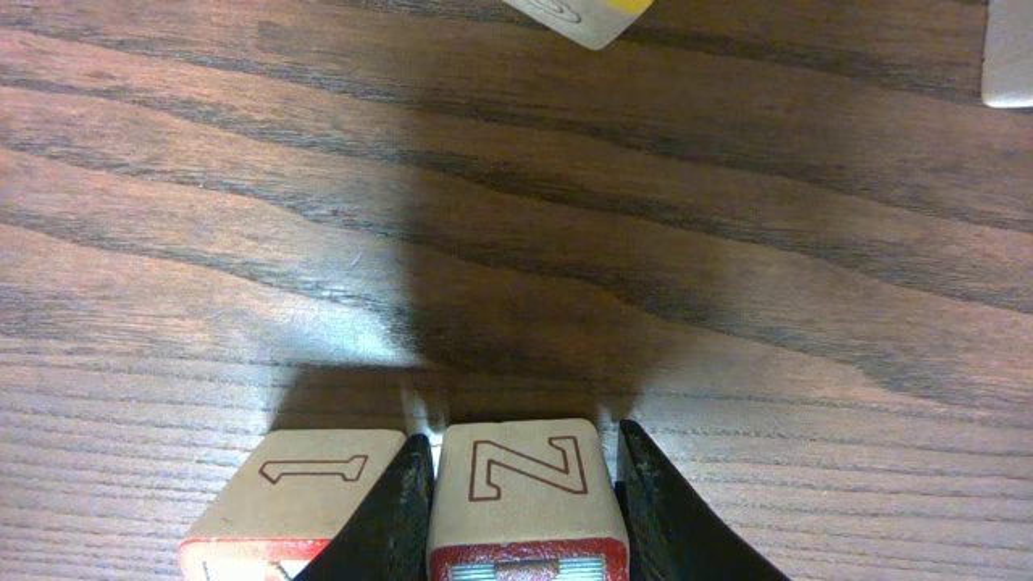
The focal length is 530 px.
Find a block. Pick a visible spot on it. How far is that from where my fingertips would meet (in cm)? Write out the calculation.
Where the fingertips would meet: at (509, 480), depth ≈ 9.5 cm
Block: at (525, 510), depth ≈ 7.9 cm
Ahead = object depth − fingertip depth = 7.9 − 9.5 = -1.6 cm
Right of the fingertips ≈ 0.2 cm
Down from the fingertips ≈ -0.1 cm
Distance = √(ahead² + right² + down²) = √((-1.6)² + 0.2² + (-0.1)²) = 1.6 cm
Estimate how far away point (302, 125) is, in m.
0.089
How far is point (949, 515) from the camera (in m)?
0.109
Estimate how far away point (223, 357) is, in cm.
10.2
